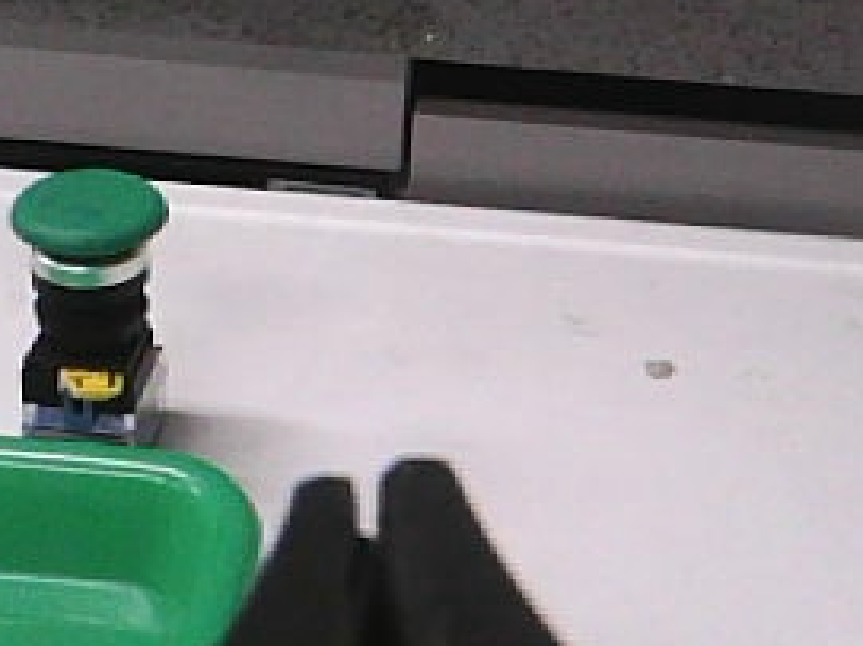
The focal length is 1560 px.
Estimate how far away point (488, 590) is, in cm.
9.3
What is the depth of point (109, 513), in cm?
37.2
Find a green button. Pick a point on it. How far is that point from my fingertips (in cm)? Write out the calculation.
Where the fingertips would meet: at (400, 590), depth ≈ 11.7 cm
Green button: at (84, 214), depth ≈ 38.3 cm
Ahead = object depth − fingertip depth = 38.3 − 11.7 = 26.6 cm
Right of the fingertips ≈ -7.0 cm
Down from the fingertips ≈ -1.9 cm
Straight-line distance = √(ahead² + right² + down²) = √(26.6² + (-7.0)² + (-1.9)²) = 27.6 cm
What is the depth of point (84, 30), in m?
0.548
